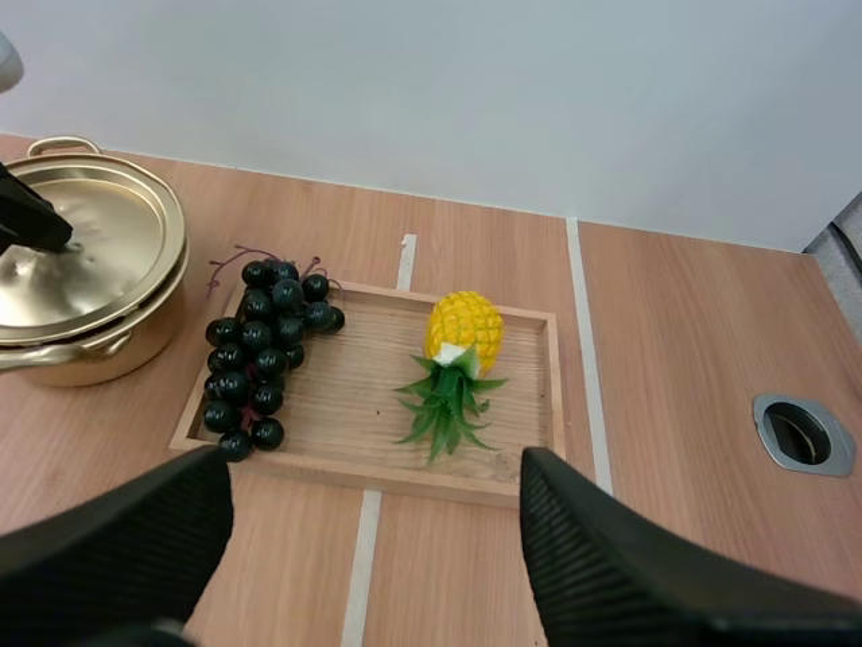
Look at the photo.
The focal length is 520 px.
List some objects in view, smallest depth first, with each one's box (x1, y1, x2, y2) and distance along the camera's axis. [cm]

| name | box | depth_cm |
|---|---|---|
| black grape bunch | [202, 257, 345, 462] | 34.2 |
| yellow toy pineapple | [397, 291, 506, 462] | 35.8 |
| gold pot lid | [0, 137, 185, 345] | 36.4 |
| wooden tray | [170, 283, 564, 507] | 37.3 |

